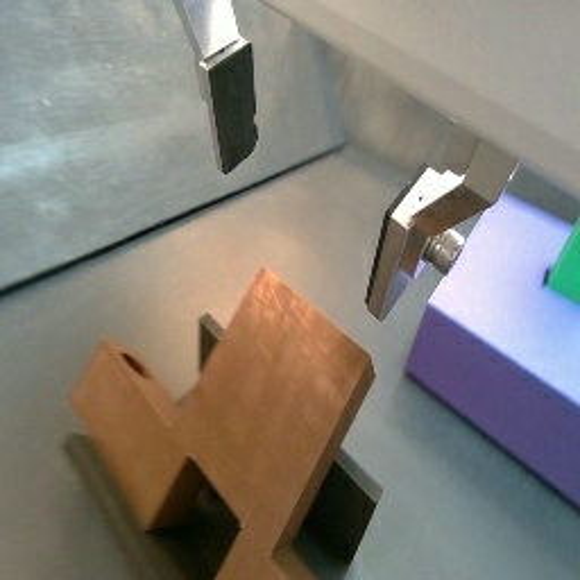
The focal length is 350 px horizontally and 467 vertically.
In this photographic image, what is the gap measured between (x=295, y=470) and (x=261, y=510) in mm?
18

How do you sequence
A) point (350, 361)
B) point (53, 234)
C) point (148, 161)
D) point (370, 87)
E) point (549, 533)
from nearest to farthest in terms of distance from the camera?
point (350, 361), point (549, 533), point (53, 234), point (148, 161), point (370, 87)

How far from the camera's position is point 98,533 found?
0.173 meters

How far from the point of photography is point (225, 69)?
0.140 meters

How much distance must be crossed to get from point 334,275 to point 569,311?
0.187 meters

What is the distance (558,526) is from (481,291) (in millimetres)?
120

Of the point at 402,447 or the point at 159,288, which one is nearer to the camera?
the point at 402,447

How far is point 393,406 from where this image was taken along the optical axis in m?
0.253

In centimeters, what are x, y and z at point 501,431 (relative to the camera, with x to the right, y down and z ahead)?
(14.8, 7.2, 23.7)

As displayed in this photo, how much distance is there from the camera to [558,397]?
0.685ft

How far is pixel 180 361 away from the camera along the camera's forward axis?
0.249 meters

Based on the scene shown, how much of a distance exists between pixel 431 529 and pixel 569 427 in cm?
9.6

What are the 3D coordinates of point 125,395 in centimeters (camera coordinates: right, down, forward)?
(-7.6, 3.8, 17.0)

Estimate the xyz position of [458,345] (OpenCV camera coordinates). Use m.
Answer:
(0.119, 0.029, 0.239)

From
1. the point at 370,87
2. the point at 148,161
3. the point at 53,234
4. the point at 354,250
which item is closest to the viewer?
the point at 53,234

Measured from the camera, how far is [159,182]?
0.349m

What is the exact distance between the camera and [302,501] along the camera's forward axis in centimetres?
14.1

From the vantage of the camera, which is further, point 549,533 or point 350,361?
point 549,533

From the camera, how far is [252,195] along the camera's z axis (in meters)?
0.420

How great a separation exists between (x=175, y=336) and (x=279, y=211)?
0.615 feet

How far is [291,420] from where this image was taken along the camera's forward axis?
0.143 m

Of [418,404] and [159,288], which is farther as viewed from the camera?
[159,288]

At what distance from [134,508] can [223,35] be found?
0.153 meters
